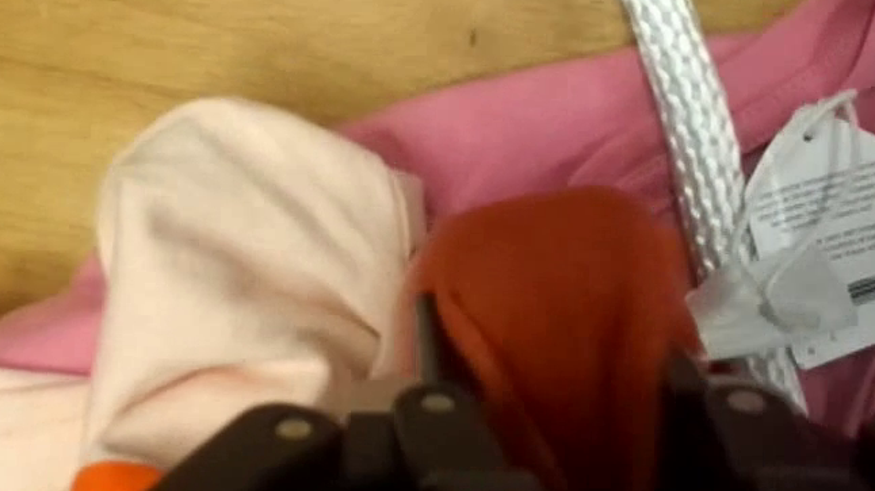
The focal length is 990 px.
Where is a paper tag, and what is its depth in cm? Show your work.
Position in the image: (871, 240)
Endpoints: (807, 133), (873, 345)
Span in pixels = √((873 - 807)² + (345 - 133)²) = 222 px
Actual span ≈ 4.6 cm
Distance = focal length · actual span / span in pixels = 990 · 4.6 / 222 = 20.5 cm
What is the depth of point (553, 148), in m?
0.217
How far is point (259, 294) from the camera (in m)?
0.190
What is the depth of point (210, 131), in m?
0.203
